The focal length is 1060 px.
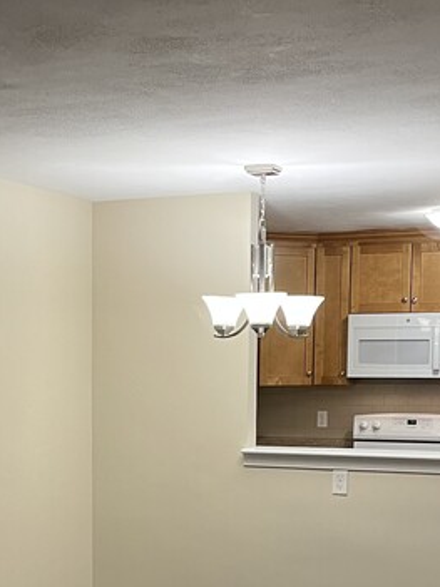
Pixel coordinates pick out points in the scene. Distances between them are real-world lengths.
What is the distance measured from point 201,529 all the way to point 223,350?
2.87 ft

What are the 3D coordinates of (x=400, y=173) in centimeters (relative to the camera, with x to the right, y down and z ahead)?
(71, -47, 444)

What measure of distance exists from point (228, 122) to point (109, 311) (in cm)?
196

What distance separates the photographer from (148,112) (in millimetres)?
3281

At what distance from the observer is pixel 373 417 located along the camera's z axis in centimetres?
677

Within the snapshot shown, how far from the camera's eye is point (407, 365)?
6481 millimetres

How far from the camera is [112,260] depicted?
5.23 m

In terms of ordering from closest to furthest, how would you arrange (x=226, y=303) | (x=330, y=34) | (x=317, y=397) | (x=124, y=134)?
(x=330, y=34) → (x=124, y=134) → (x=226, y=303) → (x=317, y=397)

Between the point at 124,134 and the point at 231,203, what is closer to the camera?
the point at 124,134

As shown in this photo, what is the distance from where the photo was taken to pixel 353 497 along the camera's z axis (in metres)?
4.87

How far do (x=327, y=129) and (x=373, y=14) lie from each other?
1.18 m

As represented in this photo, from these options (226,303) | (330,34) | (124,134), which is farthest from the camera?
(226,303)

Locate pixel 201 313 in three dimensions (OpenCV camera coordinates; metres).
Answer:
(-0.09, 0.10, 5.08)

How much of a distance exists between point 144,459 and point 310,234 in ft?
6.99

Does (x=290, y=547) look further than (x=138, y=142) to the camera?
Yes

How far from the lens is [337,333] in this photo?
6688mm

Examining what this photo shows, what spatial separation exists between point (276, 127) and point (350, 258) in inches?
126

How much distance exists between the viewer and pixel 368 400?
6996 mm

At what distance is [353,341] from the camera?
259 inches

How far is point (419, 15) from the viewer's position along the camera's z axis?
242 cm

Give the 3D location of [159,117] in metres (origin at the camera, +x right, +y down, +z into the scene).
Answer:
(-0.19, -0.53, 3.36)

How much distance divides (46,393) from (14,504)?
0.56m
